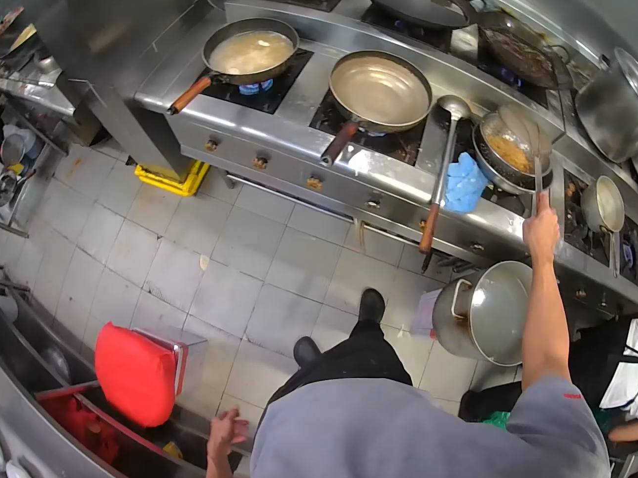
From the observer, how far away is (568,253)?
72.9cm

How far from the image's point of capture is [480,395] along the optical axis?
1.236 m

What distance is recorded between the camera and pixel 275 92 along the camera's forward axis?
0.806m

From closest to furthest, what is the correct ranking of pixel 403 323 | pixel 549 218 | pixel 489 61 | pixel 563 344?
pixel 563 344 < pixel 549 218 < pixel 489 61 < pixel 403 323

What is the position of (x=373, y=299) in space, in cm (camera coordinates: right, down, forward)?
(25.7, 29.0, 140.0)

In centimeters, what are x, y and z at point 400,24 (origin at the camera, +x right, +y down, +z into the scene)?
(26.9, -73.6, 81.9)

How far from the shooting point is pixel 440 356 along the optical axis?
4.405 feet

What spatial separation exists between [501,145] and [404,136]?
0.296m

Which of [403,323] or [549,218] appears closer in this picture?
[549,218]

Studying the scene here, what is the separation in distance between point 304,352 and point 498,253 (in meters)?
0.921

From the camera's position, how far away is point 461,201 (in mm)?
722

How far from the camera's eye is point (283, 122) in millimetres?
767

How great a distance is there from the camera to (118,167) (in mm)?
1472

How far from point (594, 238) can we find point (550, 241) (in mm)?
630

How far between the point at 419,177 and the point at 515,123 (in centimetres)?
30.0

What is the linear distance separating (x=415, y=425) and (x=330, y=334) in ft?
3.576

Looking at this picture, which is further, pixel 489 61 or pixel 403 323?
pixel 403 323

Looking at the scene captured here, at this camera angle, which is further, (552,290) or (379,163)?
(379,163)

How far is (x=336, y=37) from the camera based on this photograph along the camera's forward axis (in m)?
0.818

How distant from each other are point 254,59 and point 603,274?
133.8 cm

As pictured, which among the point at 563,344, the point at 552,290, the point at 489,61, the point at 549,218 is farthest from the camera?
the point at 489,61

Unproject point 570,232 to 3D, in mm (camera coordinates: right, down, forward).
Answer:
(840, -11, 758)

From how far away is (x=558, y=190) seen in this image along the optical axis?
75.9 centimetres
